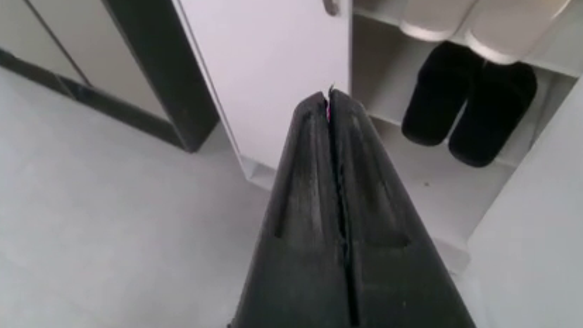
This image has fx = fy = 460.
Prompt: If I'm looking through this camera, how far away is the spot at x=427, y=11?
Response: 606 mm

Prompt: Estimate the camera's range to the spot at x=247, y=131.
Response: 968 mm

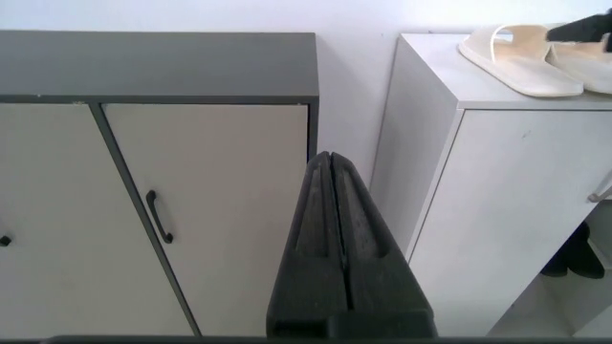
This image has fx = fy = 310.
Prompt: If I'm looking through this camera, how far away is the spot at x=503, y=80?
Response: 437 mm

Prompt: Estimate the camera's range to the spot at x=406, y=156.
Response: 594 mm

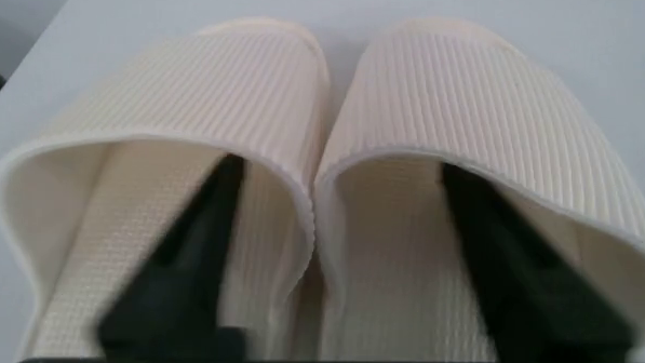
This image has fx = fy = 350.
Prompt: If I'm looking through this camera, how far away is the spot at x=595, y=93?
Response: 189 mm

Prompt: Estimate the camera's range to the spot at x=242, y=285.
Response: 132 mm

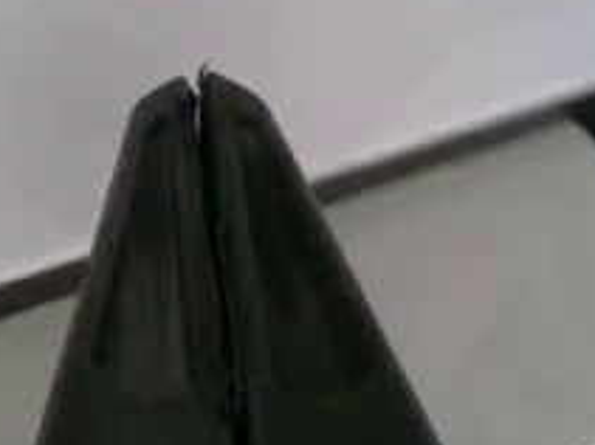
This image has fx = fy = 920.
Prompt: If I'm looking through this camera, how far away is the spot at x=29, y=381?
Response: 1075 mm

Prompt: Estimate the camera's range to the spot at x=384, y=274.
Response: 1111 mm

